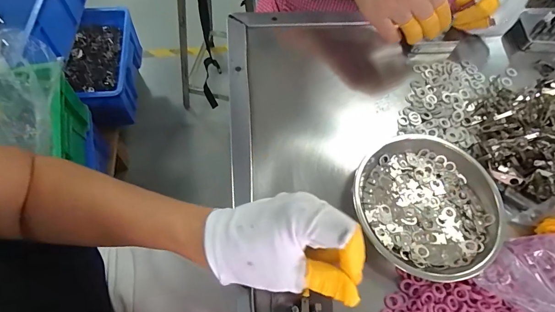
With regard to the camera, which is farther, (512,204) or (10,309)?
(10,309)

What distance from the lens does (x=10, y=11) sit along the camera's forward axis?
3.563ft

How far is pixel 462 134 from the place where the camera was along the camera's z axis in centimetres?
40.1

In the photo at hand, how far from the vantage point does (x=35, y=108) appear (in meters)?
0.704

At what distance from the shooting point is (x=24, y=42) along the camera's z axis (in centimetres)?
70.6

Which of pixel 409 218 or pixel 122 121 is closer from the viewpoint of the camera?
pixel 409 218

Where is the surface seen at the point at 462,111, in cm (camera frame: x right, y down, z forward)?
(22.2, -5.3, 40.6)

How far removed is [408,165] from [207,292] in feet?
0.991

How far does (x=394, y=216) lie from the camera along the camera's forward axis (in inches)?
13.74

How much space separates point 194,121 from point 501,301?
3.593 ft

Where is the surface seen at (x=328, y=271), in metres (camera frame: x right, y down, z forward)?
(0.038, 0.086, 0.252)

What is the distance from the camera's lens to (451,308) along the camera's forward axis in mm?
309

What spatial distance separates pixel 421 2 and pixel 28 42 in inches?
29.66

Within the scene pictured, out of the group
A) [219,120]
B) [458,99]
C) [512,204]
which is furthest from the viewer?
[219,120]

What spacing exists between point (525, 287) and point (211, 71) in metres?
1.125

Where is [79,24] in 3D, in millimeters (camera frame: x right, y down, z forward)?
(-607, -402, 1038)

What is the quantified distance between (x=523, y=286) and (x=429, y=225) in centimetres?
9.0

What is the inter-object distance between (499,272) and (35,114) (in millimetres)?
834

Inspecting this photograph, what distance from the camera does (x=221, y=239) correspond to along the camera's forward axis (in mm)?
258

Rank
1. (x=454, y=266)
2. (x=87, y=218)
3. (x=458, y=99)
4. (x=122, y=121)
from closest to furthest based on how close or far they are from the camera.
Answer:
(x=87, y=218) → (x=454, y=266) → (x=458, y=99) → (x=122, y=121)

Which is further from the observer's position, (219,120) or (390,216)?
(219,120)

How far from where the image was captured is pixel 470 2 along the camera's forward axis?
43.3 centimetres

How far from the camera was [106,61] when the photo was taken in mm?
1028
